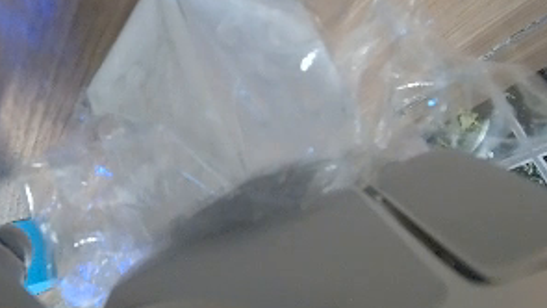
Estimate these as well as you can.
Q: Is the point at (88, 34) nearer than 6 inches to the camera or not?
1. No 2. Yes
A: 2
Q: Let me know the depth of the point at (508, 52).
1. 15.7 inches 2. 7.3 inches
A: 1
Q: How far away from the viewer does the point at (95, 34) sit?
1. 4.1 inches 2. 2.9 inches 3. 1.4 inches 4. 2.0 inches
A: 1
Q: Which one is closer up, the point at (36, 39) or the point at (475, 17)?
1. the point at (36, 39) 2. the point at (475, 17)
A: 1
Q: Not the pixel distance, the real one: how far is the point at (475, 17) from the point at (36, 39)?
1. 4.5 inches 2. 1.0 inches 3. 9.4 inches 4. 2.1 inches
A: 3
